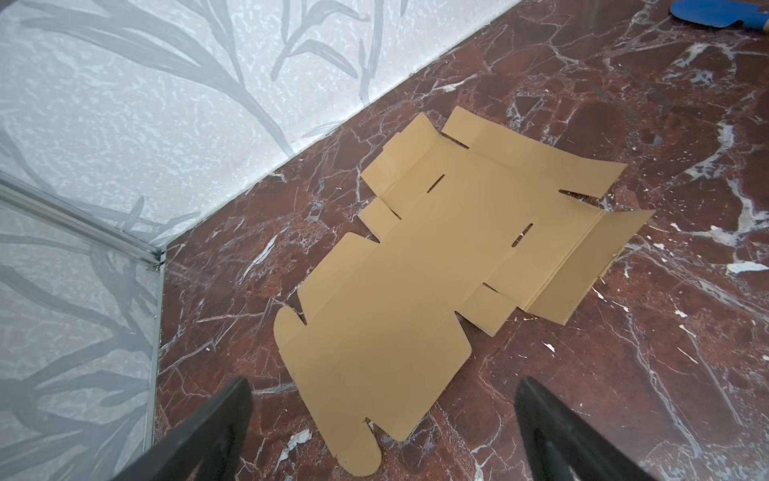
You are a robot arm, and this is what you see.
Exercise: find the lateral displacement from the fingertips to the paper box at (415, 271). Use mm. -> 48 mm right, more or less.
Tell me the distance from the viewpoint to the paper box at (415, 271). Use mm. -> The camera is 368 mm from the paper box at (415, 271).
